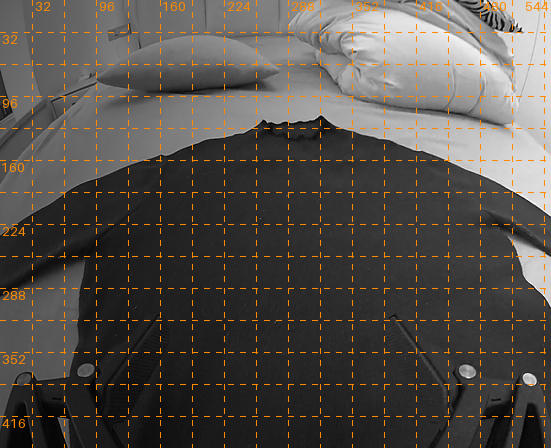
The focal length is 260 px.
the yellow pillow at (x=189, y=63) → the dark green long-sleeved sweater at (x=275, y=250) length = 18.8 inches
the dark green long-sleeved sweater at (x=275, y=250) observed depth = 8.8 inches
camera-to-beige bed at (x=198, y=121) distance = 15.7 inches
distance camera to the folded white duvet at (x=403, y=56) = 15.7 inches
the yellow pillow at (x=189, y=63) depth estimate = 18.3 inches
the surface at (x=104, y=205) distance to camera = 9.9 inches
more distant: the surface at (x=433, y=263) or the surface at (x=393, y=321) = the surface at (x=433, y=263)
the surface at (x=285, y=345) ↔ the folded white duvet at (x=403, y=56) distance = 21.2 inches
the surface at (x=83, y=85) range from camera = 43.6 inches
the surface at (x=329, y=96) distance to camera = 20.3 inches
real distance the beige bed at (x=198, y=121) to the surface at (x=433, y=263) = 15.3 inches
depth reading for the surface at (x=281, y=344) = 6.6 inches
